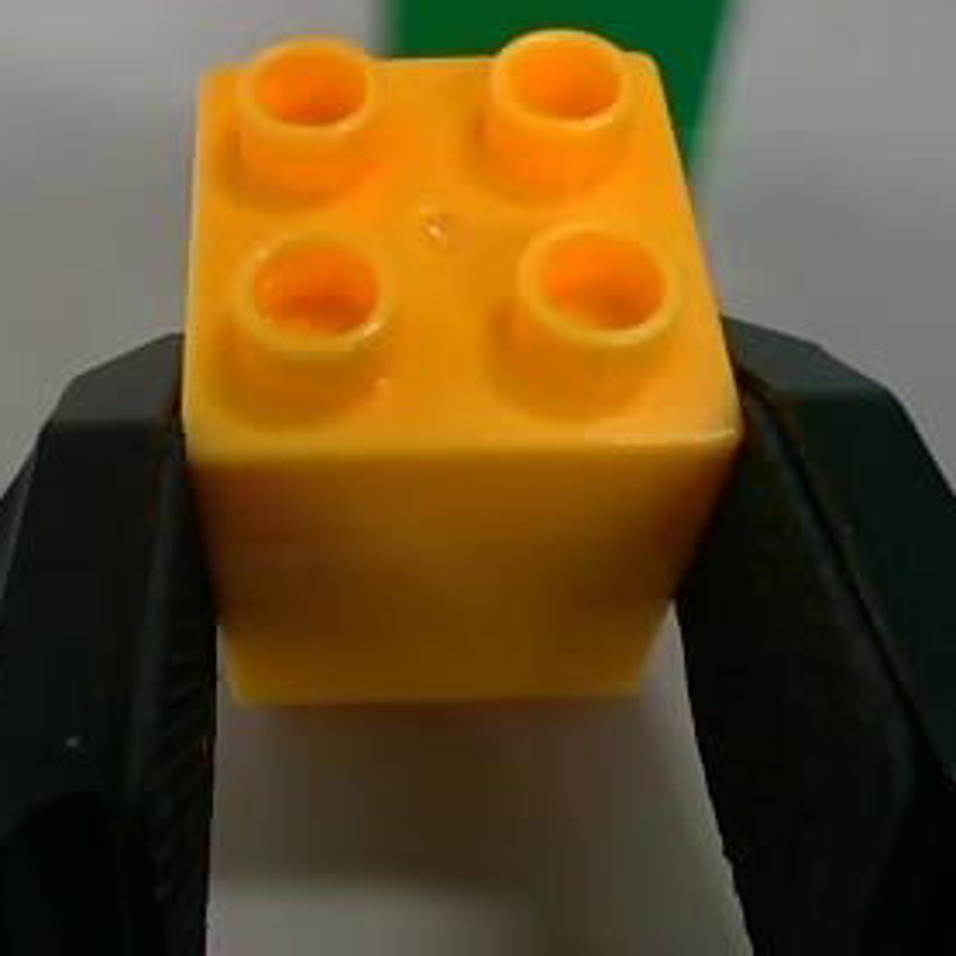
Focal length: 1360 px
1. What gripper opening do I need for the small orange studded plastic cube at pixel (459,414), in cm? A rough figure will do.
The breadth of the small orange studded plastic cube at pixel (459,414) is about 3cm.
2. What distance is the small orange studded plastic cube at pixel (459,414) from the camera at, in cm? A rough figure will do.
The small orange studded plastic cube at pixel (459,414) is at a depth of 8cm.
